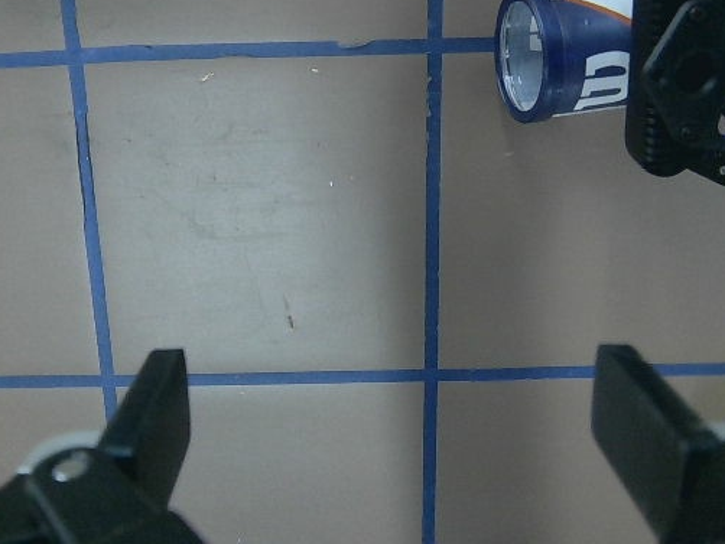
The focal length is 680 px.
Query: What lateral offset separates the can near (562, 56) from the gripper's fingertips? Use centimetres.
Result: 10.4 cm to the right.
Query: How much approach distance remains between the fingertips and the can near (562, 56)? Use centimetres.
Result: About 23.1 cm.
